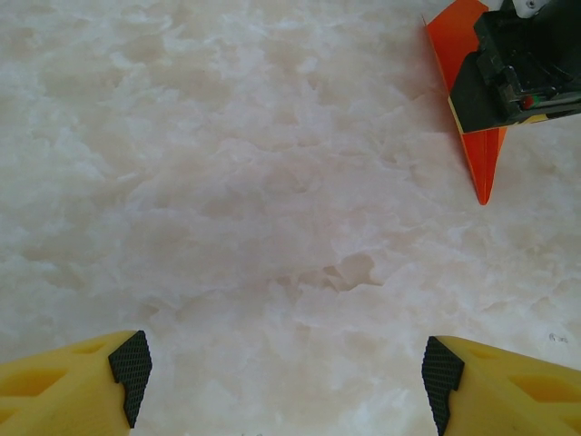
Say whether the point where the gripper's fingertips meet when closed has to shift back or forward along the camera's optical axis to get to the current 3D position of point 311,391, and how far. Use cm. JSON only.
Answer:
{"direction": "forward", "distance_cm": 14.4}

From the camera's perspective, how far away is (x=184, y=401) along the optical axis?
22.8 cm

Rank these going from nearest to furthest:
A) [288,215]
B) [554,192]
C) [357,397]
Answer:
[357,397]
[288,215]
[554,192]

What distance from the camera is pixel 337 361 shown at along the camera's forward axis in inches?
9.68

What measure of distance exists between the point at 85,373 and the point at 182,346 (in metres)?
0.18

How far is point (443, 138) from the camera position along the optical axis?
0.33m

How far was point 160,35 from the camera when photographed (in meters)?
0.34

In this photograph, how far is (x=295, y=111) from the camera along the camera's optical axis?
12.69 inches

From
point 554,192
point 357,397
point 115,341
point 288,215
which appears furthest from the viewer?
point 554,192

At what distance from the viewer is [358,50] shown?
1.174 feet

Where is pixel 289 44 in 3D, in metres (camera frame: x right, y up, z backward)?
(0.005, 0.175, -0.352)

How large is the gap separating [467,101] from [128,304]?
0.948 feet

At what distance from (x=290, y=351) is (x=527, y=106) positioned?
21.8 centimetres

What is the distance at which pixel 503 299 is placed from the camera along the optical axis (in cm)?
27.4

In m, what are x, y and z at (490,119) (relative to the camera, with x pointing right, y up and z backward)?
(0.145, 0.071, -0.249)

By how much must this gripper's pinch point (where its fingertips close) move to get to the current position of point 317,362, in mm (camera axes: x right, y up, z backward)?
(22, -63, -151)

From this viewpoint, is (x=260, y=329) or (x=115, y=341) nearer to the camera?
(x=115, y=341)

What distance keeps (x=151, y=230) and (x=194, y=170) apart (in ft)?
0.20

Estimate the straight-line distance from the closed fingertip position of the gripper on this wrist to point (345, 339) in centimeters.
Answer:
17.1

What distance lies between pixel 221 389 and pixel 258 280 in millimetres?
76

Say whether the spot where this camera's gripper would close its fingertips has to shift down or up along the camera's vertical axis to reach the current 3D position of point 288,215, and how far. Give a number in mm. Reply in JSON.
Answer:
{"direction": "up", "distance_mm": 38}

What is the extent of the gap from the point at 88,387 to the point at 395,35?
0.41 meters

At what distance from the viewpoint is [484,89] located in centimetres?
24.9

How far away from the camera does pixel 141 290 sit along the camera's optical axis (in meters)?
0.25

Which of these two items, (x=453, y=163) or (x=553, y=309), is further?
(x=453, y=163)

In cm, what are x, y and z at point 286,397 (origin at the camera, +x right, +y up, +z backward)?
(0.1, -11.6, -23.5)

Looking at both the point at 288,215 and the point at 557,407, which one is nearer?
the point at 557,407
